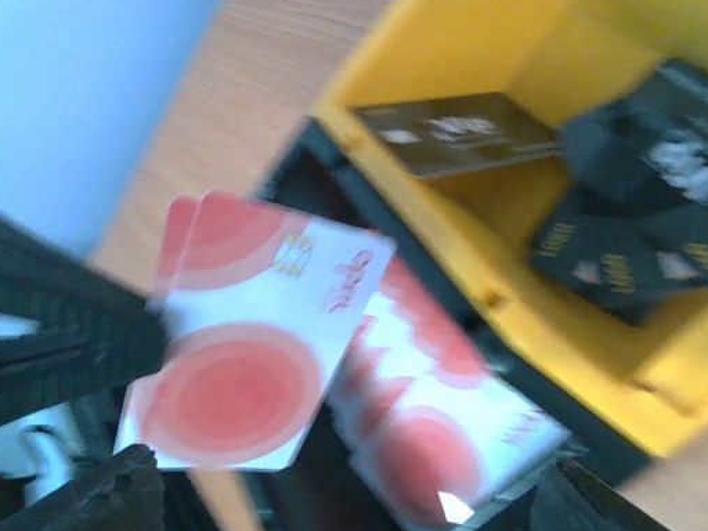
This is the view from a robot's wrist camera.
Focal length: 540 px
**Question:** Would pushing the dark grey VIP card at column 481, row 132 toward the gripper mean moving it rightward in the camera's view? Answer in JSON.
**Answer:** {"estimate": "no"}

**Question:** Would a rule saying the gripper must be to the left of the dark grey VIP card at column 481, row 132, in the camera's view, be satisfied? Answer in JSON.
**Answer:** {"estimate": "yes"}

